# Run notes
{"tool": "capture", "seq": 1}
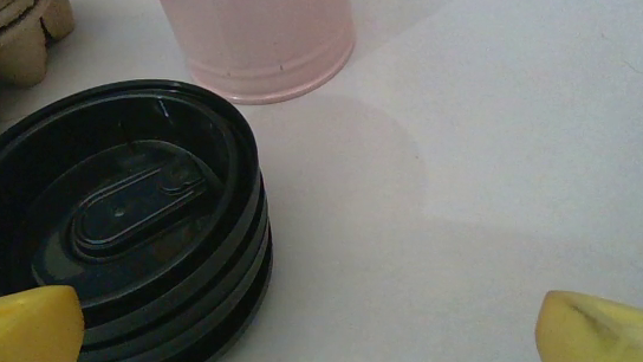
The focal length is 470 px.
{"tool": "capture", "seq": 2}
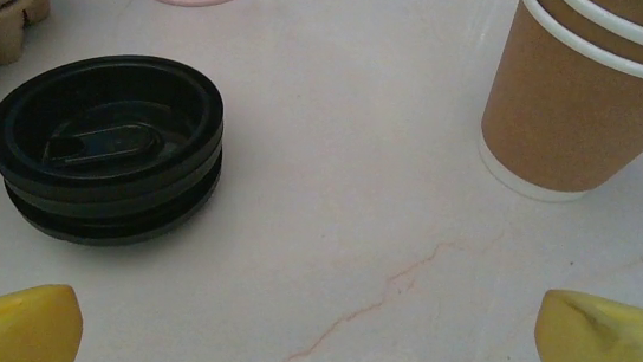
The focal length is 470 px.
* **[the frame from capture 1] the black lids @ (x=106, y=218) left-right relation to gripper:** left
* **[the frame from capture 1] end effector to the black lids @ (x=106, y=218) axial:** 4.9cm
